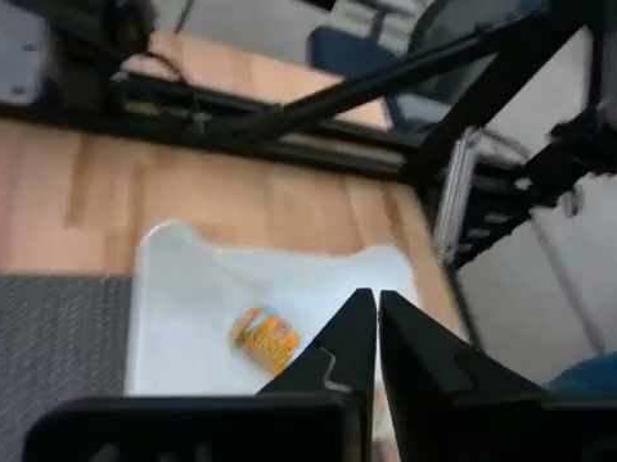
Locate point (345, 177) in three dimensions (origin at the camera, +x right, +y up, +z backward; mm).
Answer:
(43, 61, -478)

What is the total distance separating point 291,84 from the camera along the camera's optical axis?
52.1 centimetres

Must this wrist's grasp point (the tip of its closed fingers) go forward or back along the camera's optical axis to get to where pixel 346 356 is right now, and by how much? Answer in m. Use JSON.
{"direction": "back", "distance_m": 0.040}

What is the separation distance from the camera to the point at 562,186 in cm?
58.5

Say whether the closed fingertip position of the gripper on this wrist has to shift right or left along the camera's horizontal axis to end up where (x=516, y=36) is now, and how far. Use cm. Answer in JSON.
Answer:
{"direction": "right", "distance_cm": 17.0}

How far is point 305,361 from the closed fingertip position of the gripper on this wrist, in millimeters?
45

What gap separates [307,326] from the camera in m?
0.339

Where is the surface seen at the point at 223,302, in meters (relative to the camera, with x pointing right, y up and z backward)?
(-0.062, -0.053, -0.311)

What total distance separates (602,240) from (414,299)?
2.543 meters

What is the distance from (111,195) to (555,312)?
76.65 inches

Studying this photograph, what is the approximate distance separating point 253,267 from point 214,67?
0.907 ft

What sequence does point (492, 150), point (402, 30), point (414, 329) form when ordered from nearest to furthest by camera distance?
1. point (414, 329)
2. point (492, 150)
3. point (402, 30)

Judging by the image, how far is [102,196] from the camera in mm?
343

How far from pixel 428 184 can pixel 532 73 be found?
166mm

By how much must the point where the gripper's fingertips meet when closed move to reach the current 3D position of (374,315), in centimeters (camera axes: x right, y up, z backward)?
(-0.4, 0.2, 2.0)

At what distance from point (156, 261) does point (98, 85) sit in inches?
7.07

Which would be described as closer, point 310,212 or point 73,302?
point 73,302

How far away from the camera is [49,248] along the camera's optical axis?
30.5 cm

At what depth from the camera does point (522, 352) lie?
155.8 cm

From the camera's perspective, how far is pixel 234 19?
6.468ft

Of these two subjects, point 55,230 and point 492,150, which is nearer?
point 55,230

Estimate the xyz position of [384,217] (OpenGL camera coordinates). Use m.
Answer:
(0.087, 0.015, -0.467)

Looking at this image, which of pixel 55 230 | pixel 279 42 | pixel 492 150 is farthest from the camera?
pixel 279 42

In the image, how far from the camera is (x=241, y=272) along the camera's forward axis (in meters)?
0.310

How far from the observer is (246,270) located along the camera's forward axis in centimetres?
31.0

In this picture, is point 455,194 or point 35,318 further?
point 455,194

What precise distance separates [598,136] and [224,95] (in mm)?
466
